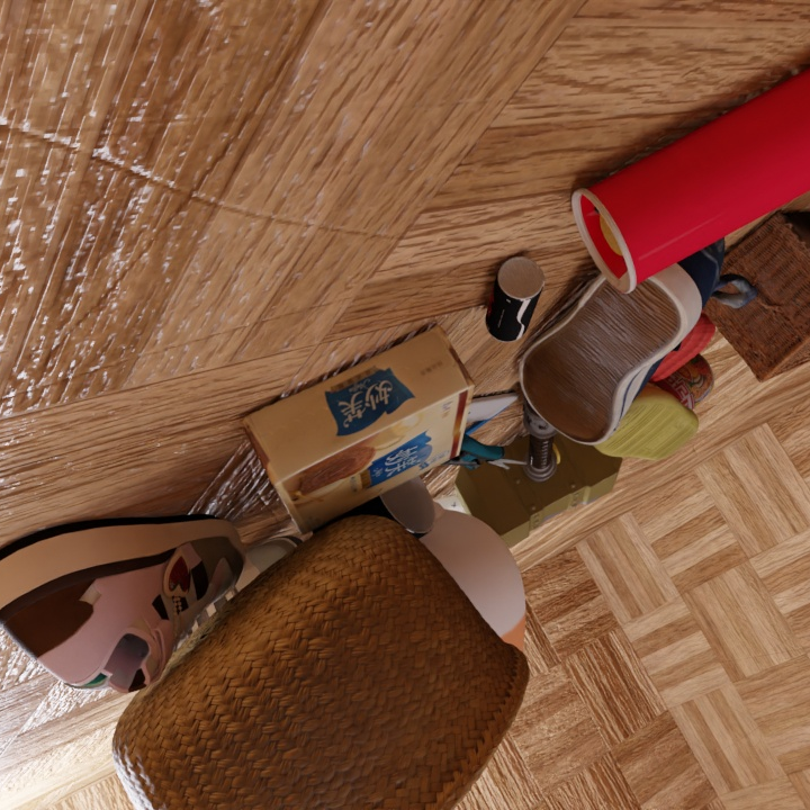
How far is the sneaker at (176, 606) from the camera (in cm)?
102.2
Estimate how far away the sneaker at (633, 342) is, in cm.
86.6
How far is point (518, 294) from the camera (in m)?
0.69
